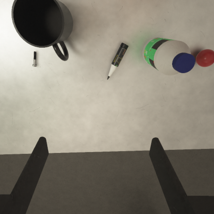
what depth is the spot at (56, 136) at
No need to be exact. The camera is 19 inches from the spot at (56, 136).
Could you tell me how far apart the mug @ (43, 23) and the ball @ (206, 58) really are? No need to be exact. Close to 14 inches.
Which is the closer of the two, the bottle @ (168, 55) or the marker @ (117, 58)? The nearer one is the bottle.
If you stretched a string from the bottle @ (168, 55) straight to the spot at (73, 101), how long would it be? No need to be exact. I get 10 inches.
